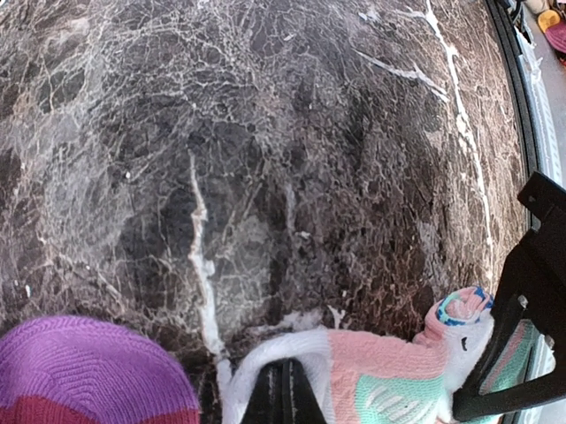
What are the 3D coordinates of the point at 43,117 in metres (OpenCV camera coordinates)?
(-0.078, -0.032, 0.078)

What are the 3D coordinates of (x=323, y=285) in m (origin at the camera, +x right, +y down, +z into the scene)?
(0.018, 0.027, 0.109)

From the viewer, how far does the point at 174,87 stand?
9.7 cm

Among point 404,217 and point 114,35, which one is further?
point 404,217

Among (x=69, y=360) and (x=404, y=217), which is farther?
(x=404, y=217)

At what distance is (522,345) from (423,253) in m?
0.064

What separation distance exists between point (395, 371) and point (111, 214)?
117 mm

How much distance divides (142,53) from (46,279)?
8.4 cm

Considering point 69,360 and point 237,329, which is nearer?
point 69,360

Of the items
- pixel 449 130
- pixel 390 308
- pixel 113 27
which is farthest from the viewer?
pixel 449 130

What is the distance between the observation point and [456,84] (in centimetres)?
16.4

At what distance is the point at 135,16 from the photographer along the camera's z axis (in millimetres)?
93

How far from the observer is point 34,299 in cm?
7.2

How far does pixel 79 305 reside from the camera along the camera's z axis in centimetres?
7.8

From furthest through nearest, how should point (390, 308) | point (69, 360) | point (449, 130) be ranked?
point (449, 130), point (390, 308), point (69, 360)

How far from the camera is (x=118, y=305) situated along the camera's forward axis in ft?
0.271

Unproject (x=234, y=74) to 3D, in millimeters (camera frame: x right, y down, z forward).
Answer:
(-15, -52, 106)

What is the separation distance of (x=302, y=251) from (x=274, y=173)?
29mm

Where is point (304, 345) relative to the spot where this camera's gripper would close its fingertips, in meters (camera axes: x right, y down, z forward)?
(0.008, -0.008, 0.005)

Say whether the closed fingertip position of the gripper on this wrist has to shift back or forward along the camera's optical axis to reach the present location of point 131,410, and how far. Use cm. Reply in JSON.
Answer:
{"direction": "back", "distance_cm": 2.0}

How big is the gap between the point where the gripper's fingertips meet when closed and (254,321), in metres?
0.021

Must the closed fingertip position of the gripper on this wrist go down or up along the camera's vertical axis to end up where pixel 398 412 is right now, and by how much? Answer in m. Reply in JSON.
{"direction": "down", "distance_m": 0.027}

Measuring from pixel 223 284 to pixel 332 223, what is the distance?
0.153 ft

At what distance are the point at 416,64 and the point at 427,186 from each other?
0.075 metres

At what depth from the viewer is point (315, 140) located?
115 mm

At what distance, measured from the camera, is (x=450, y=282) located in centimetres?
13.8

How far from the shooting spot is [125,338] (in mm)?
65
